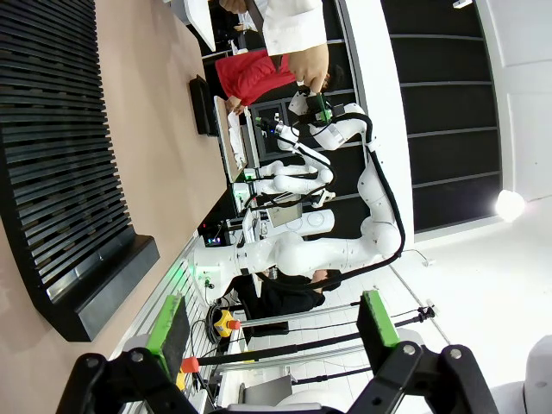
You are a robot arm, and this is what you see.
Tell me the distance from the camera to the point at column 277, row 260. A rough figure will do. 3 ft.
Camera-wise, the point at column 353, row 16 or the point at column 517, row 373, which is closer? The point at column 517, row 373.
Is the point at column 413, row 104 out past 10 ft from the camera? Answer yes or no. Yes.
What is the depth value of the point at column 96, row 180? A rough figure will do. 1 ft.
